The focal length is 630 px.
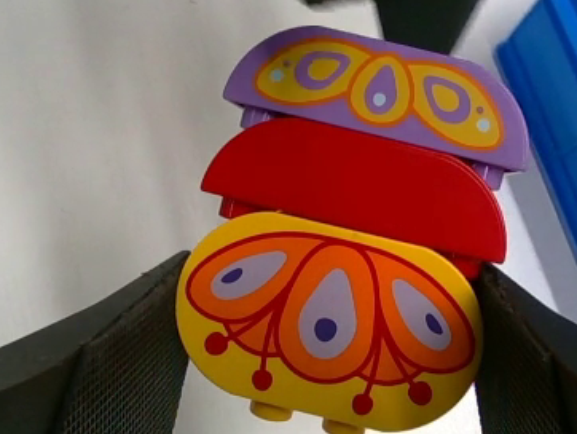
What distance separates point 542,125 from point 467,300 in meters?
0.289

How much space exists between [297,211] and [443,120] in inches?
1.33

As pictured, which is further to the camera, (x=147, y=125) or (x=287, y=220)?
(x=147, y=125)

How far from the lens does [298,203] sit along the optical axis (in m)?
0.124

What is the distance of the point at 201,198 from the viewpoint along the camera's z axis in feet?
1.185

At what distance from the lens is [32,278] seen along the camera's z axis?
0.344 m

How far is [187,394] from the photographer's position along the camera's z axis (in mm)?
336

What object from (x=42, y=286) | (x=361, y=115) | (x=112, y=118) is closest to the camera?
(x=361, y=115)

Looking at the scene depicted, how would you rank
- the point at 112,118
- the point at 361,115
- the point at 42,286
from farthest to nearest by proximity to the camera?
the point at 112,118
the point at 42,286
the point at 361,115

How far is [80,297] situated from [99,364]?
0.261m

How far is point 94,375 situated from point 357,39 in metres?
0.078

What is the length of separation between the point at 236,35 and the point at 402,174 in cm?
29.0

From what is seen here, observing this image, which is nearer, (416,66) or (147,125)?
(416,66)

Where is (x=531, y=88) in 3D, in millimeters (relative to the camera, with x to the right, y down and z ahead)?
(151, -80, 371)

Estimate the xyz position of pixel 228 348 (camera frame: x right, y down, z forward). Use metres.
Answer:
(-0.012, 0.026, 0.127)

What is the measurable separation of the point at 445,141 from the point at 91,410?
0.250ft

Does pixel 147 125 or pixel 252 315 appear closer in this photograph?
pixel 252 315

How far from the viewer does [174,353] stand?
0.435 ft

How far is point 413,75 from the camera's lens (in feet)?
0.394

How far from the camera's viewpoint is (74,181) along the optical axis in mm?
358

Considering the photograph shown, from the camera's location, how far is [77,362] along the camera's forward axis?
90 millimetres

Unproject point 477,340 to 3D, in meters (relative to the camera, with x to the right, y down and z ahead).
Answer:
(0.037, 0.024, 0.119)

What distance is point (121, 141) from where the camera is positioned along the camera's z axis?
0.365m
